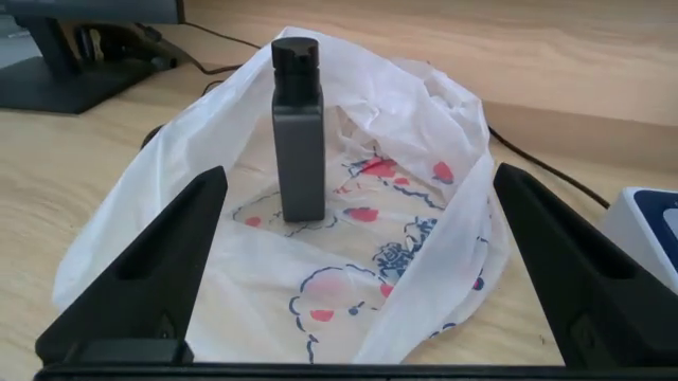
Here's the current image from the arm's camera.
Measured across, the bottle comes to 3.4 centimetres.
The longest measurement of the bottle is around 14.0 centimetres.
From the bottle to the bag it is 16.3 centimetres.
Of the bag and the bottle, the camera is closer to the bottle.
